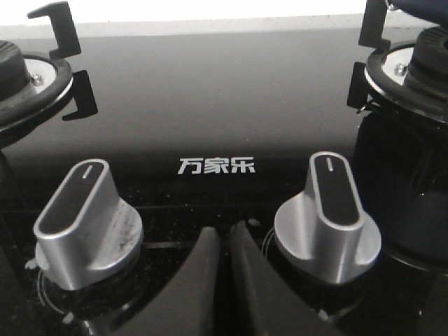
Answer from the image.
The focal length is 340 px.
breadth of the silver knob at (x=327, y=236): 4 centimeters
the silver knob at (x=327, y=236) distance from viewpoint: 12 centimeters
